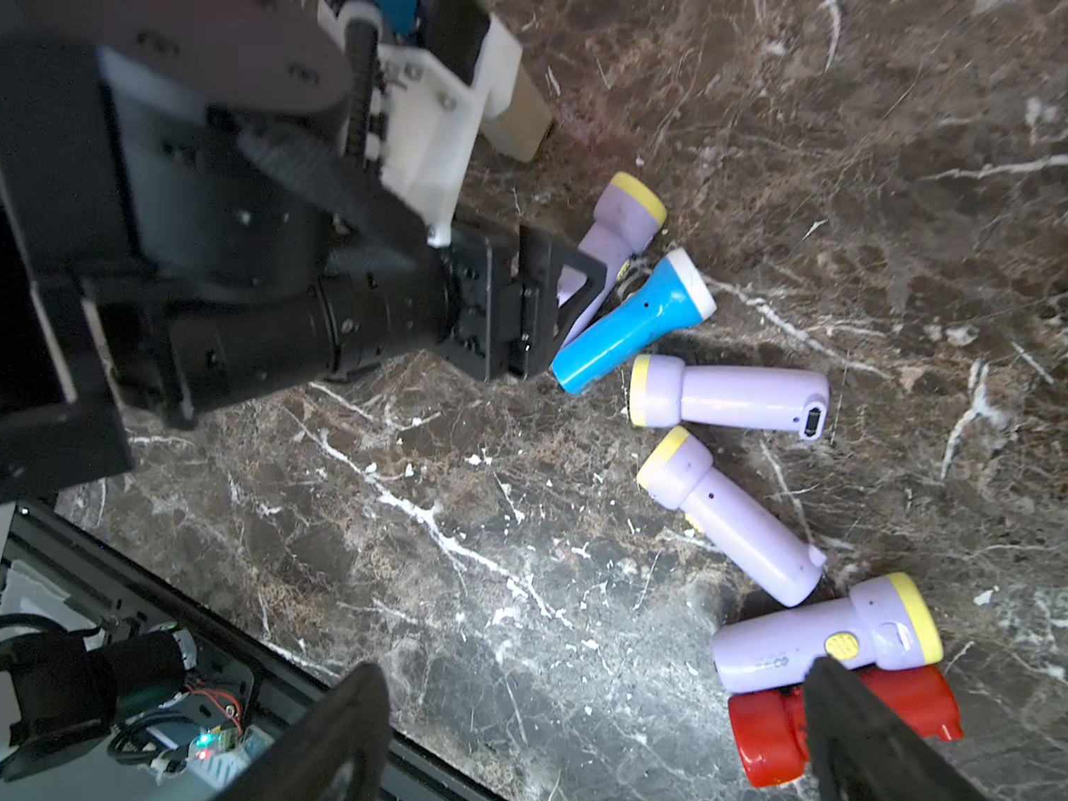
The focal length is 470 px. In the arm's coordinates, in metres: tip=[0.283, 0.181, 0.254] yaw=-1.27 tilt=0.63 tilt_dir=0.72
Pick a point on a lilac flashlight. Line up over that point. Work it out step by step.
Lilac flashlight: at (679, 478)
Spot straight below the gripper: (699, 535)
Gap right in the image ~ -0.008 m
Gap up in the image ~ 0.037 m
Image right, in the arm's axes = (cos(yaw), sin(yaw)) = (cos(-1.27), sin(-1.27)) = (0.296, -0.955)
Image up, in the arm's axes = (-sin(yaw), cos(yaw)) = (0.955, 0.296)
Move = gap right * image right + gap up * image up = -0.008 * (0.296, -0.955) + 0.037 * (0.955, 0.296) = (0.033, 0.019) m
Target = tip + move = (0.283, 0.181) + (0.033, 0.019) = (0.316, 0.200) m
Length of the move = sqrt(0.033**2 + 0.019**2) = 0.038 m
Already lined up (within 0.02 m)? 0.038 >= 0.02, so no
